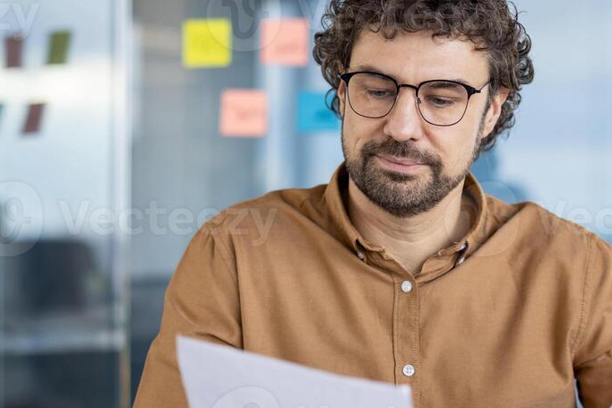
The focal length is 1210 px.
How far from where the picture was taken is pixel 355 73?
6.03 ft

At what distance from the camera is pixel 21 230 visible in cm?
361

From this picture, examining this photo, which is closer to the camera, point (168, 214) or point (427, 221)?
point (427, 221)

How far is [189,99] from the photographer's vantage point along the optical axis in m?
3.69

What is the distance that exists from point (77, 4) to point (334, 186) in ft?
6.28

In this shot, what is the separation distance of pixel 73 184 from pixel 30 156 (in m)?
0.15

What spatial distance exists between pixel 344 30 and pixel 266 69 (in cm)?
171

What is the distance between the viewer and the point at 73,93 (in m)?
3.61

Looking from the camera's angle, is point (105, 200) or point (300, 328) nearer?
point (300, 328)

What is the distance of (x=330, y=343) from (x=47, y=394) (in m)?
2.03

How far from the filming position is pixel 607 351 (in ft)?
5.88

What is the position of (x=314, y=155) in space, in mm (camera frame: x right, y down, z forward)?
(28, -149, 3744)

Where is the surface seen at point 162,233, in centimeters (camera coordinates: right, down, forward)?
(-43, 9, 366)

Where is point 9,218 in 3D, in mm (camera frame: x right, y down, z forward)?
(-885, 43, 3608)

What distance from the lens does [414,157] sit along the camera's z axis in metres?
1.81

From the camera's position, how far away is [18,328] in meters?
3.62

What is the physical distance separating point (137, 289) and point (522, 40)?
1.80 metres

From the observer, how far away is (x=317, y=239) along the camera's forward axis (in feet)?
6.15

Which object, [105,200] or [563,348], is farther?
[105,200]

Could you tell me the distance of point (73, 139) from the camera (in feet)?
11.8

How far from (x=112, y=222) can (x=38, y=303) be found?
0.33 metres
